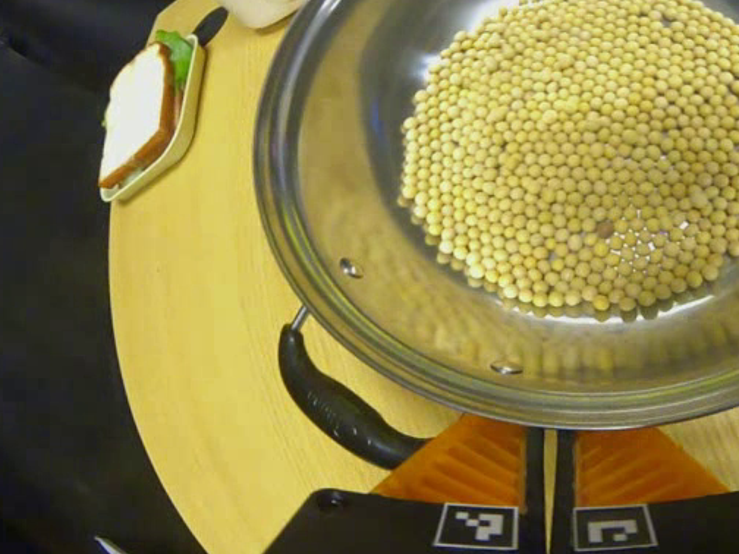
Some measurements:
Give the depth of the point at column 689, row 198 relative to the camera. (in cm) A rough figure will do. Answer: About 14 centimetres.
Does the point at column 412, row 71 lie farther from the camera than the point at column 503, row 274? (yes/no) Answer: Yes.
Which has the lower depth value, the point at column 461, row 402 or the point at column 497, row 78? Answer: The point at column 461, row 402.
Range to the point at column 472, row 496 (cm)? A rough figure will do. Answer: About 9 centimetres.
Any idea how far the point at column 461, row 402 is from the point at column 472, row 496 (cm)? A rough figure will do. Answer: About 3 centimetres.
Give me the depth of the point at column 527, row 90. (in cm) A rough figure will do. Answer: About 18 centimetres.
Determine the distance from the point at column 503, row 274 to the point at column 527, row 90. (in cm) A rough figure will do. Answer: About 9 centimetres.
